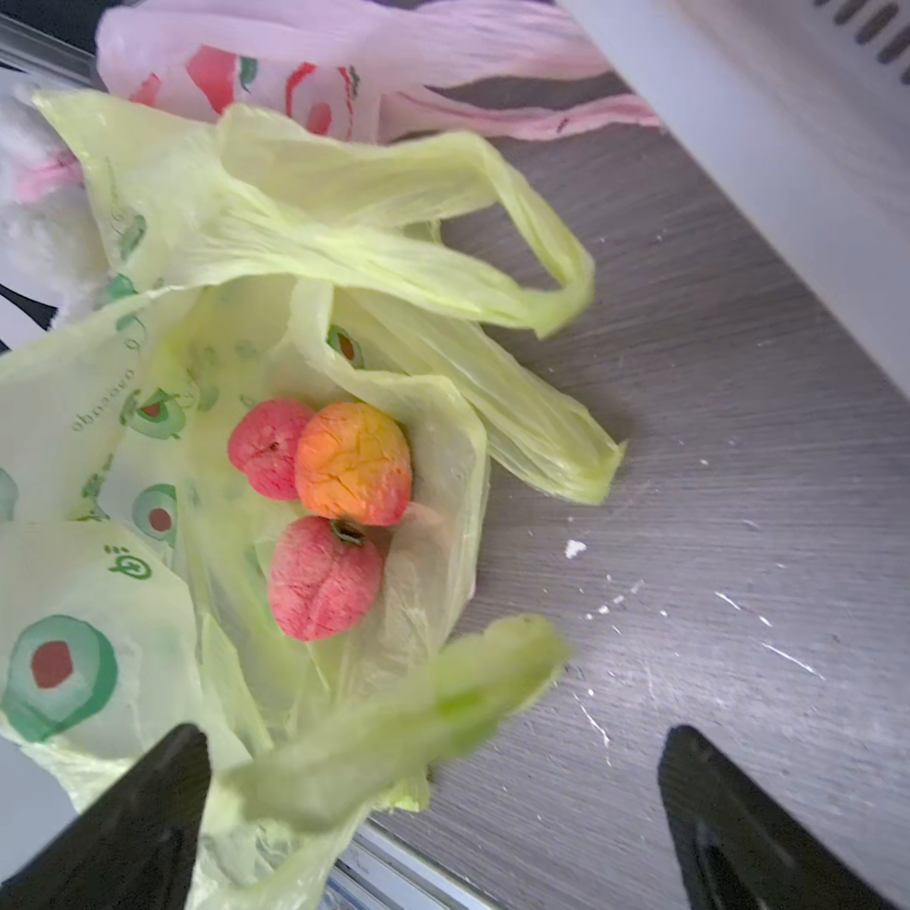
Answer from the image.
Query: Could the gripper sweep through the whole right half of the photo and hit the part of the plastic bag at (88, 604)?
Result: no
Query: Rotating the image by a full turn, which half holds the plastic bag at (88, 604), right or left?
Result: left
